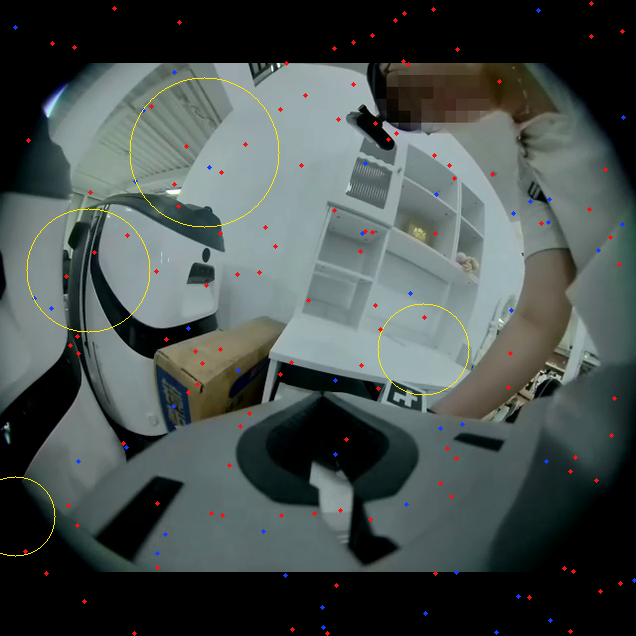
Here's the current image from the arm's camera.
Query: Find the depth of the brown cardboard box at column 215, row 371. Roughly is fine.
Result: 279 mm.
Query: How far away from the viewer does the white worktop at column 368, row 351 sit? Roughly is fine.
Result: 479 mm.
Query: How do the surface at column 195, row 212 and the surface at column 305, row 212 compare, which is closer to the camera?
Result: The surface at column 195, row 212.
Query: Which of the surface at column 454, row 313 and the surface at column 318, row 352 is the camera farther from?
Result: The surface at column 454, row 313.
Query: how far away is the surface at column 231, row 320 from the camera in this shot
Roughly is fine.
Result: 860 mm.
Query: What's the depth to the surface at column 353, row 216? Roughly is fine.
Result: 557 mm.
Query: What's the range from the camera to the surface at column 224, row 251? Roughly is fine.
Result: 591 mm.
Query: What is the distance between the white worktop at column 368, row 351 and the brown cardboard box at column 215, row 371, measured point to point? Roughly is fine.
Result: 439 mm.
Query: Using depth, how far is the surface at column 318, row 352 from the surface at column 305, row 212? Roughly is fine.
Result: 812 mm.
